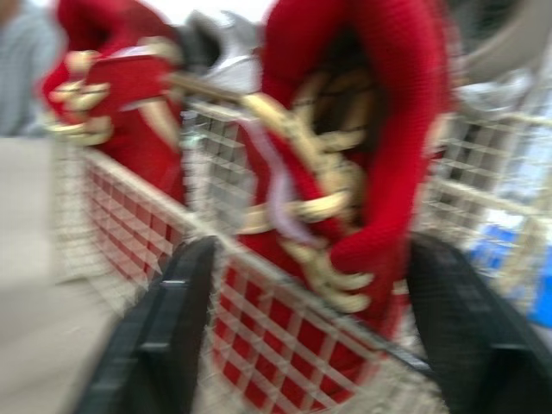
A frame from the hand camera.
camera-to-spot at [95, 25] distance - 0.18 m
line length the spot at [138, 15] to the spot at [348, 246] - 0.17 m
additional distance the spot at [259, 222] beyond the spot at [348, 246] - 0.04 m
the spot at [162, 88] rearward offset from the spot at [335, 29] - 0.10 m
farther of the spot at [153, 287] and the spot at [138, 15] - the spot at [138, 15]
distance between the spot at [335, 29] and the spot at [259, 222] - 0.06 m
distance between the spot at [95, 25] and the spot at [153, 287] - 0.17 m
